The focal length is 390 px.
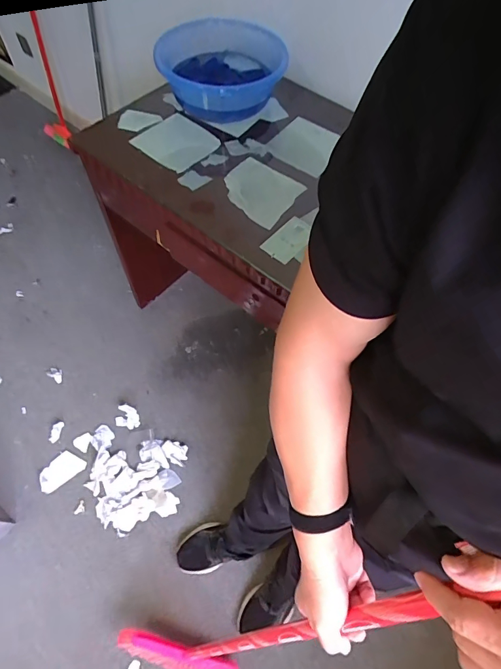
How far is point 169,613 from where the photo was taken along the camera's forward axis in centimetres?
110.4

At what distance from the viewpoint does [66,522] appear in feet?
4.010

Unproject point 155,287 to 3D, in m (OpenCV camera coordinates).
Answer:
(-0.406, -0.201, 1.691)

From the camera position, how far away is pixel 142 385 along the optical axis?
146.9cm

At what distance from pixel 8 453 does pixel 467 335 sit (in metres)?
1.515

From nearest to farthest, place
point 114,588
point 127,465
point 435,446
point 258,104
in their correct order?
point 435,446 < point 258,104 < point 114,588 < point 127,465

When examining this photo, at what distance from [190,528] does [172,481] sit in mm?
152

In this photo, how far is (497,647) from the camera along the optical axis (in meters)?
0.281

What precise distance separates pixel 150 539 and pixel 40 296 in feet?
3.526

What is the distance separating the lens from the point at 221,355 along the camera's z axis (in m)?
1.516

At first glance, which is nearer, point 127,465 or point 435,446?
point 435,446

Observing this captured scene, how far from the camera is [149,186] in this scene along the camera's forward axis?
3.044 feet

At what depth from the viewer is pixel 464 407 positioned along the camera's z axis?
0.273 m

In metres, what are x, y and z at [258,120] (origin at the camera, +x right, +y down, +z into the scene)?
(0.022, -0.574, 1.053)

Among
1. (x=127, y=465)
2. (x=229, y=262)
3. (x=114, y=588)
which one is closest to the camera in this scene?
(x=229, y=262)

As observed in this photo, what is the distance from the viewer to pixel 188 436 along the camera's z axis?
53.93 inches

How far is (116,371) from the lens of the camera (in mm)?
1491

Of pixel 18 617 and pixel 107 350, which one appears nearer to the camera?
pixel 18 617

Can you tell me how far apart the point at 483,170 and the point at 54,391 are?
1545 millimetres

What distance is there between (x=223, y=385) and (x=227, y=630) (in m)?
0.728

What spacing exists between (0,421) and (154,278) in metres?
0.762

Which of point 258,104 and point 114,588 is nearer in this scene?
point 258,104

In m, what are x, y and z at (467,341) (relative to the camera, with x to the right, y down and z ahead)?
(0.122, 0.004, 0.221)
